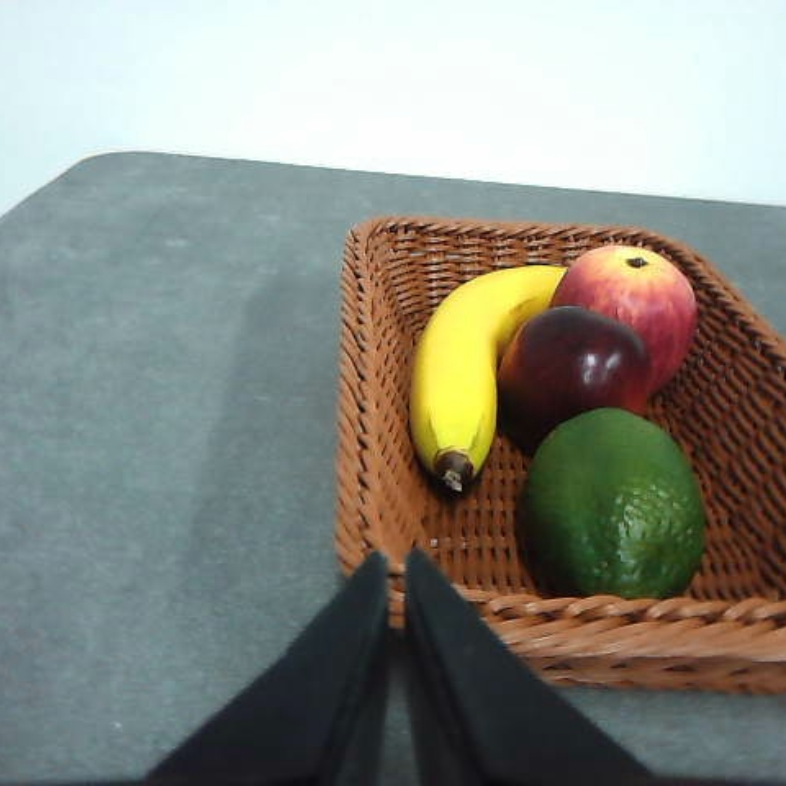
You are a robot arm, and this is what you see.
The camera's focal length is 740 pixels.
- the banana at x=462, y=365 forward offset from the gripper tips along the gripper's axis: 191 mm
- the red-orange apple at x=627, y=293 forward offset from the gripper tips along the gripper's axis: 226 mm
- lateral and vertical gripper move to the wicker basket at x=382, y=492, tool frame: left by 6 mm and down by 40 mm
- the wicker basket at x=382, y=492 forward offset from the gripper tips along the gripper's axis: 103 mm
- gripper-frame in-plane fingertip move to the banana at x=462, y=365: right by 27 mm and down by 27 mm
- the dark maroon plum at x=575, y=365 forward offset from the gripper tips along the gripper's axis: 177 mm
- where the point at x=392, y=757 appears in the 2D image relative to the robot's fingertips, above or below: below
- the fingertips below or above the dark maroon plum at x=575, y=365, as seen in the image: below
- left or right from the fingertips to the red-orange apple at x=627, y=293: right
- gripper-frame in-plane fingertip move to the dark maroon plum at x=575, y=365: right by 70 mm and down by 23 mm
